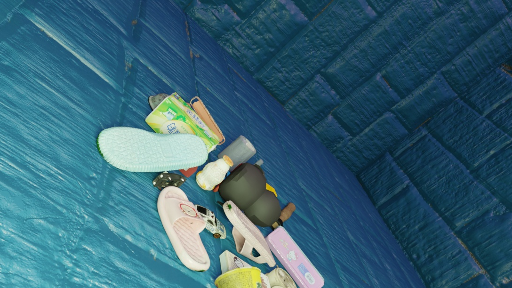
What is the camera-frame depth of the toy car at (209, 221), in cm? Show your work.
Edge pixels: (195, 204), (224, 238)
True size across the view ≈ 10.9 cm
Size in pixels = √((224 - 195)² + (238 - 204)²) = 45 px
Focal length ≈ 430 px
Depth = focal length · true size / size in pixels = 430 · 10.9 / 45 = 104.2 cm
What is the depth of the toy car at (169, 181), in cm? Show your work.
Edge pixels: (152, 183), (186, 178)
True size across the view ≈ 8.1 cm
Size in pixels = √((186 - 152)² + (183 - 178)²) = 34 px
Depth = focal length · true size / size in pixels = 430 · 8.1 / 34 = 102.4 cm
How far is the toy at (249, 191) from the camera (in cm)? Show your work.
Edge pixels: (228, 174), (279, 218)
True size across the view ≈ 18.3 cm
Size in pixels = √((279 - 228)² + (218 - 174)²) = 67 px
Depth = focal length · true size / size in pixels = 430 · 18.3 / 67 = 117.4 cm
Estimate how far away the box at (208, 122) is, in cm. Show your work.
Edge pixels: (192, 98), (223, 142)
True size across the view ≈ 18.1 cm
Size in pixels = √((223 - 192)² + (142 - 98)²) = 54 px
Depth = focal length · true size / size in pixels = 430 · 18.1 / 54 = 144.1 cm
